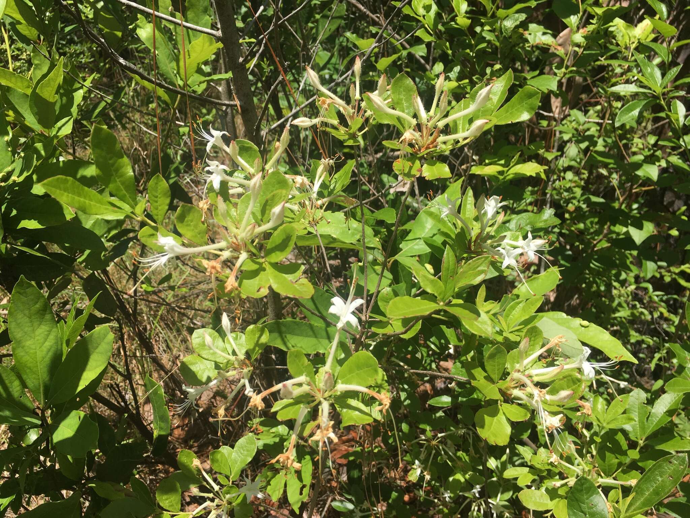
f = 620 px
Going by longest dimension, the larger of the green leaf @ (34, 338) and the hairy flower tube @ (175, 251) is the green leaf.
Side to side, the width of the green leaf @ (34, 338) is about 28 millimeters.
Judging from the image, the white azalea flower @ (578, 365) is about 55 millimeters long.
Comparing how far the white azalea flower @ (578, 365) and the hairy flower tube @ (175, 251) are from the camera, the nearer is the hairy flower tube.
The distance from the camera to the green leaf @ (34, 338) is 362 millimeters.
The segment joining the hairy flower tube @ (175, 251) and the green leaf @ (34, 338) has a length of 107 millimeters.
